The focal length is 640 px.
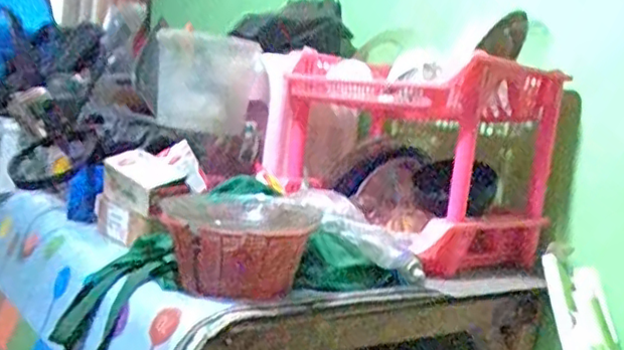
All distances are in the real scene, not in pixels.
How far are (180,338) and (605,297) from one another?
72.4 cm

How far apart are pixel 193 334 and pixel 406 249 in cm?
33.6

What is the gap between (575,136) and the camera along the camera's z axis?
1116 millimetres

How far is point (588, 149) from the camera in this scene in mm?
1106

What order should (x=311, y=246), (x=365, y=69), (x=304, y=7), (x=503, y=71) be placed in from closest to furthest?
1. (x=311, y=246)
2. (x=503, y=71)
3. (x=365, y=69)
4. (x=304, y=7)

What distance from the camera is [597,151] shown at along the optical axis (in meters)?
1.091

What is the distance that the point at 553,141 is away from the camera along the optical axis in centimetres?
111.2

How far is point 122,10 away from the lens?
1837 millimetres

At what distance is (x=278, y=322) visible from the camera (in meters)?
0.786

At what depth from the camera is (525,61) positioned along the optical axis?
1114mm

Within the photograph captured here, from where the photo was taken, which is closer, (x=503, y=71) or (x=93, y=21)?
(x=503, y=71)

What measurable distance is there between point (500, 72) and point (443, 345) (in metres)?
0.454

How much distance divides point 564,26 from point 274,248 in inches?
45.71

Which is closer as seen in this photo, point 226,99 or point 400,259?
point 400,259

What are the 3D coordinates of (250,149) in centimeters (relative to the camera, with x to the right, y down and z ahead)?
(-12.6, -5.2, 131.6)

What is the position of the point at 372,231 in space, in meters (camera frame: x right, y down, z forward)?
(0.085, 0.080, 0.903)

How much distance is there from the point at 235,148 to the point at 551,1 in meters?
0.880

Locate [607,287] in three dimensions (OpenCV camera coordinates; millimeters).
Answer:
(494, 188, 1077)

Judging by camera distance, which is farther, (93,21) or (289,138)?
(93,21)

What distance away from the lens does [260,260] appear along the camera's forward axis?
0.791 m

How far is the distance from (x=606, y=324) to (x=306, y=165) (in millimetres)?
605

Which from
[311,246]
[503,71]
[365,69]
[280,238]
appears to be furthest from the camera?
[365,69]

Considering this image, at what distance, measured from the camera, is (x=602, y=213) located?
1095 millimetres
